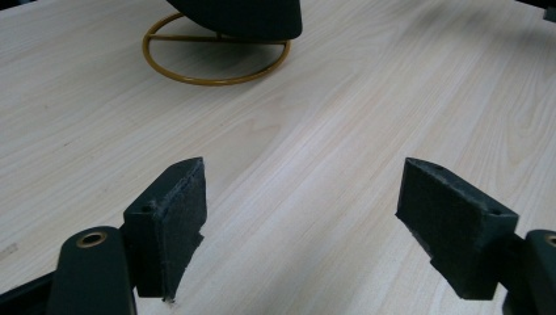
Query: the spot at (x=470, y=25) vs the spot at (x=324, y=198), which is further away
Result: The spot at (x=470, y=25)
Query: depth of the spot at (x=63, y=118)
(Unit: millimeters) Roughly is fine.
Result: About 236 millimetres
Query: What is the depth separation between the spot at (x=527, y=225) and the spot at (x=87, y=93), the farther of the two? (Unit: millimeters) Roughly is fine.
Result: About 57 millimetres
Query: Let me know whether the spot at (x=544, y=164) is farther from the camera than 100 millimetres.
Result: Yes
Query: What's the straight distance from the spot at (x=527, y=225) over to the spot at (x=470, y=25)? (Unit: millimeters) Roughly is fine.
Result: About 300 millimetres
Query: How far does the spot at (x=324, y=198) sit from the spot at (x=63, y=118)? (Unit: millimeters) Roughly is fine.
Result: About 224 millimetres
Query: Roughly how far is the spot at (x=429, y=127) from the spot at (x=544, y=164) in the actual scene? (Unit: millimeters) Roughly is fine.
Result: About 94 millimetres
